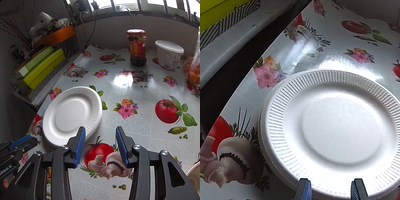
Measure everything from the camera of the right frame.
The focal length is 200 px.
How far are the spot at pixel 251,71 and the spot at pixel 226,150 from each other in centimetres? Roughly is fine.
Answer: I get 11 centimetres.
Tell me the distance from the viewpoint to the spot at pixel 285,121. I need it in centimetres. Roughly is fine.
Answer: Around 22 centimetres.
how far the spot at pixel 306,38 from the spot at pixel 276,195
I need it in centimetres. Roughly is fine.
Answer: They're about 28 centimetres apart.
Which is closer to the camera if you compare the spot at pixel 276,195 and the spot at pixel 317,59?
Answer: Looks like the spot at pixel 276,195.
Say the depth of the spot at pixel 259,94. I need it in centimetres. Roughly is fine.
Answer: Somewhere near 26 centimetres.
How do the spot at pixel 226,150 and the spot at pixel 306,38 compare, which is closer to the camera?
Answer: the spot at pixel 226,150
